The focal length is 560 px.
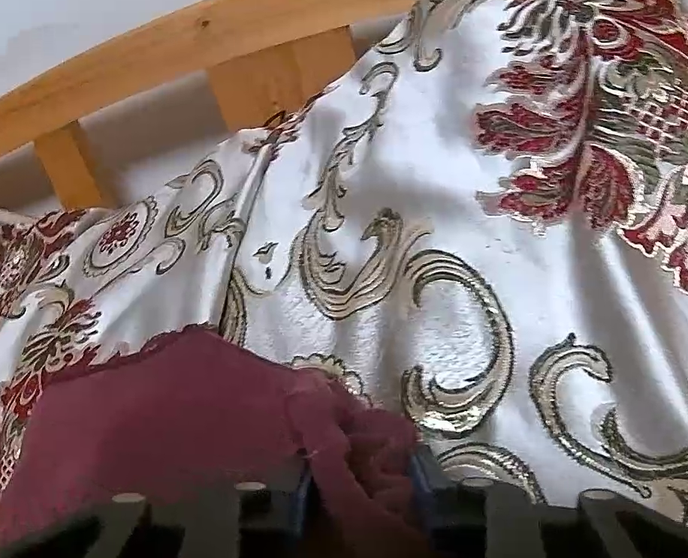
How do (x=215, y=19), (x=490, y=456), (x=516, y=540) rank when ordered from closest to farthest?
1. (x=516, y=540)
2. (x=490, y=456)
3. (x=215, y=19)

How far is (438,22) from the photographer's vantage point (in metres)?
0.292

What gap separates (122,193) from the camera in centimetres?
50.9

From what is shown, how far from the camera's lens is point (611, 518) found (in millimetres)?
72

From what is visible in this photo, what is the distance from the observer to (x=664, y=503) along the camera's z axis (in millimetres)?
115

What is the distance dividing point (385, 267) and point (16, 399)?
9.23 inches

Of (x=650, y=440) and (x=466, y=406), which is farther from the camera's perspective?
(x=466, y=406)

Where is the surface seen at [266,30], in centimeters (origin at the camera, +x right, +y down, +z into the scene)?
(-6.1, -19.5, 40.4)

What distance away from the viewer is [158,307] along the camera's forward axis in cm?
29.9

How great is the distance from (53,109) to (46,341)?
23.8cm

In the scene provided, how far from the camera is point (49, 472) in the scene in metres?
0.169

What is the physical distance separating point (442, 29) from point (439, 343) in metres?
0.192

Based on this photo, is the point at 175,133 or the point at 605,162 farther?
the point at 175,133

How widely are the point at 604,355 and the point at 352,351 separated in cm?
9.9

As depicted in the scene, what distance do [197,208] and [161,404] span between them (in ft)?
0.732

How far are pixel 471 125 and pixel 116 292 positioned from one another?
0.777 ft

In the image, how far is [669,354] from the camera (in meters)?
0.141

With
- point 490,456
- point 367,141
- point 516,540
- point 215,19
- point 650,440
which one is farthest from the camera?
point 215,19

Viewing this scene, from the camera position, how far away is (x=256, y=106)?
437 millimetres

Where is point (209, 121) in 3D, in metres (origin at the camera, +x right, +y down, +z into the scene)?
(-0.119, -0.141, 0.470)

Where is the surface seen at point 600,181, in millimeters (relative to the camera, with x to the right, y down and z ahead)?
(90, -36, 180)

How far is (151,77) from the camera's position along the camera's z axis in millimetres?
426

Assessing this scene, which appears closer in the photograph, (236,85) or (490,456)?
(490,456)
